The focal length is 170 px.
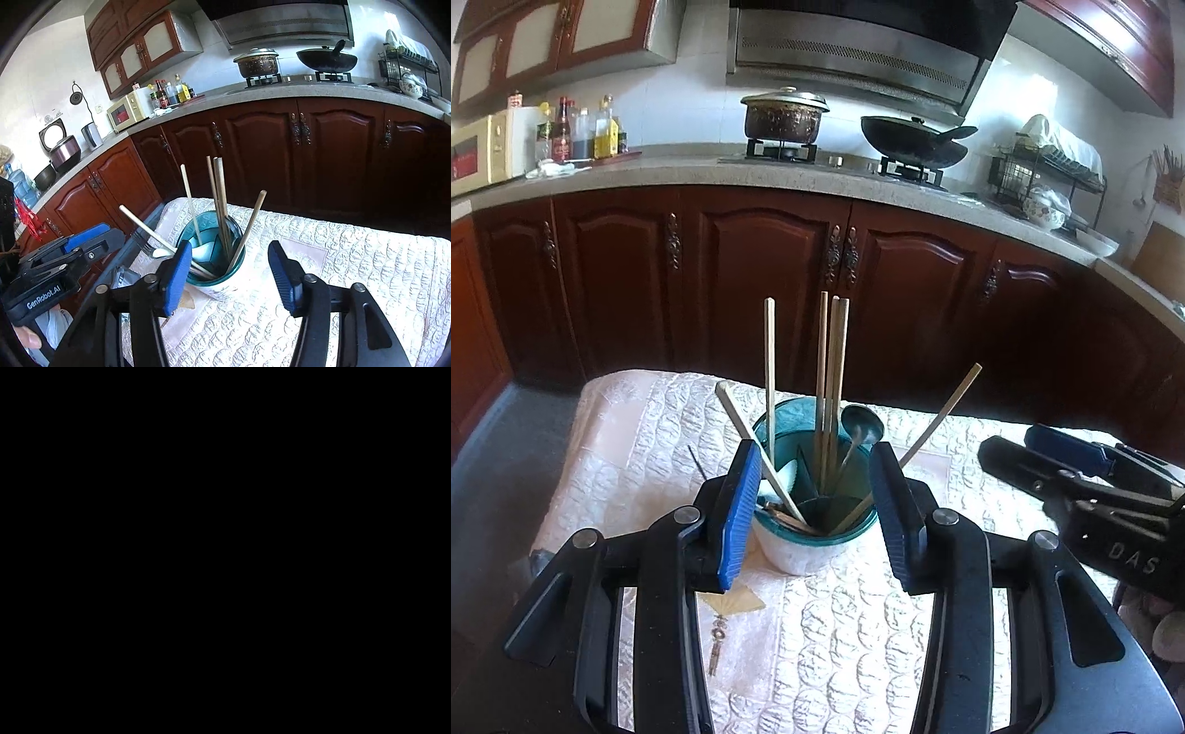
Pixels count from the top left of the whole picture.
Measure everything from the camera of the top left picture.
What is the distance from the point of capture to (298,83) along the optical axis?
57.7 centimetres

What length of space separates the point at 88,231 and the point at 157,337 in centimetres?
15.3

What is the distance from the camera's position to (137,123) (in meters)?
1.258

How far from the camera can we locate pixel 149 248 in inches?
9.34

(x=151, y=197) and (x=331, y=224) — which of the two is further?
(x=151, y=197)

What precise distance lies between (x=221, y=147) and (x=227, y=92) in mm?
298

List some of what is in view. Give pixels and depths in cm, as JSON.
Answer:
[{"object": "fork", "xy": [141, 242], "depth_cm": 23.6}]

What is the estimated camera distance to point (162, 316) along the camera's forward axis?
2.51 inches

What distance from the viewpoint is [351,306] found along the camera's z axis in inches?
2.16

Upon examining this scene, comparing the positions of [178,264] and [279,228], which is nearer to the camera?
[178,264]

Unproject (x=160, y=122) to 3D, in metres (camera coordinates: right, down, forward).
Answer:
(-0.410, -0.481, 0.930)

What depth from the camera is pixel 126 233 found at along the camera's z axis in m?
1.218

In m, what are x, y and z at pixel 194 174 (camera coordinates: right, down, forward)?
(-0.215, -0.175, 1.128)

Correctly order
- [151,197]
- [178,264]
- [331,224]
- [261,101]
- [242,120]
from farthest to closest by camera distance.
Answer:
[151,197]
[242,120]
[261,101]
[331,224]
[178,264]

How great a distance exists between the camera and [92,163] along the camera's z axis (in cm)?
89.6

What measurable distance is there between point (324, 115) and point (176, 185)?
3.608ft

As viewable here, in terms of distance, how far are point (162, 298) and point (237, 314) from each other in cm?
26.4

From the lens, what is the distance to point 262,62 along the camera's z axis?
651mm
